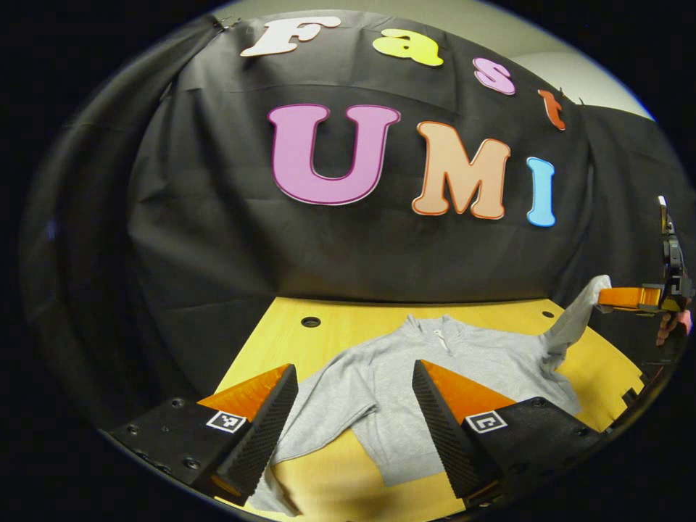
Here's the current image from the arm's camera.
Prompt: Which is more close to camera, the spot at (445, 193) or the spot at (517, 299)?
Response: spot at (445, 193)

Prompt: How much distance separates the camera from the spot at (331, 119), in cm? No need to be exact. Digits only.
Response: 48

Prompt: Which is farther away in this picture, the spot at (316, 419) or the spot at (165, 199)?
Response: spot at (165, 199)

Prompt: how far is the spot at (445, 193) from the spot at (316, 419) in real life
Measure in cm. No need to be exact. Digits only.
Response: 65

